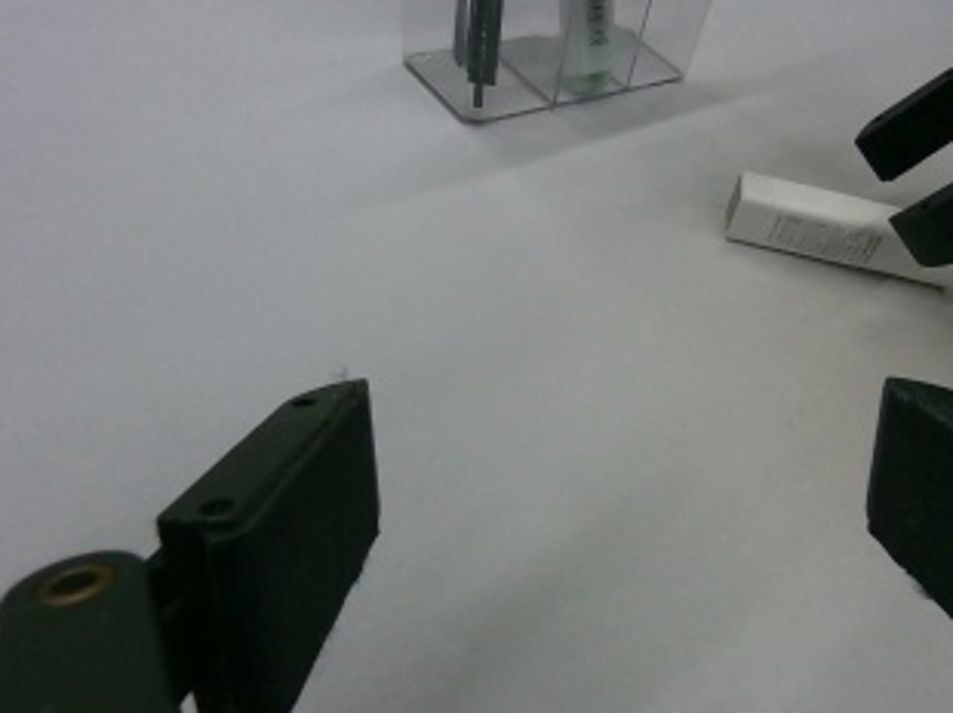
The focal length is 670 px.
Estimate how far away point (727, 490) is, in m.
0.179
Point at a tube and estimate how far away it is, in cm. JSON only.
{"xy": [843, 232], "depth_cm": 23.8}
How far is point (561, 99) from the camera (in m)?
0.286
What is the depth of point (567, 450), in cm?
17.7
